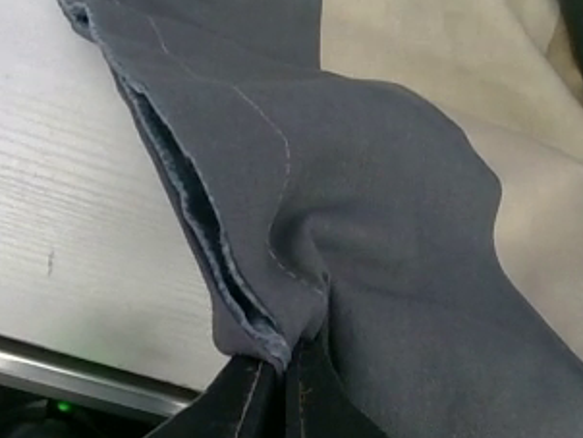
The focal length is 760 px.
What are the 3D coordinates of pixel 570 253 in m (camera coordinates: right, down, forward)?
(0.084, 0.011, 0.224)

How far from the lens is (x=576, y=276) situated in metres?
0.218

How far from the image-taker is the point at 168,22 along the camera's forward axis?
0.891 ft

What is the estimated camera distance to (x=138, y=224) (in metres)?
0.288

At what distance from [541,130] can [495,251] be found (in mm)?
95

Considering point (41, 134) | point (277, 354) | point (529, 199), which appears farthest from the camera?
point (41, 134)

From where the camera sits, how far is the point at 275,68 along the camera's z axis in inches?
10.79

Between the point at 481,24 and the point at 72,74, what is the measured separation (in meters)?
0.151

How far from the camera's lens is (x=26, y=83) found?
27.3 cm

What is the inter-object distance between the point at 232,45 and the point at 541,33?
0.388ft

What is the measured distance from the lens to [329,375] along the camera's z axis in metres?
0.118

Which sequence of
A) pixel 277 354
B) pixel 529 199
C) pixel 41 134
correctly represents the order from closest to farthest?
1. pixel 277 354
2. pixel 529 199
3. pixel 41 134

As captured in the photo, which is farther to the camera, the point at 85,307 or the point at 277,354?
the point at 85,307

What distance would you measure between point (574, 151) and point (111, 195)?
0.585ft

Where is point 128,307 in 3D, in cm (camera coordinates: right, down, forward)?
(-6.3, 3.5, 29.5)

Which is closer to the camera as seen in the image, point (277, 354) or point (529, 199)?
point (277, 354)

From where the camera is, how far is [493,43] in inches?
11.26

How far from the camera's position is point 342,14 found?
0.281 meters

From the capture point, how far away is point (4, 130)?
0.276m

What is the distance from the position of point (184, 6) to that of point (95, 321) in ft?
0.404

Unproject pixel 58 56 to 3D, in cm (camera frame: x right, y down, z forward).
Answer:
(-8.2, -5.7, 27.3)

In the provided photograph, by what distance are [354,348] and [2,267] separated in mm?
186
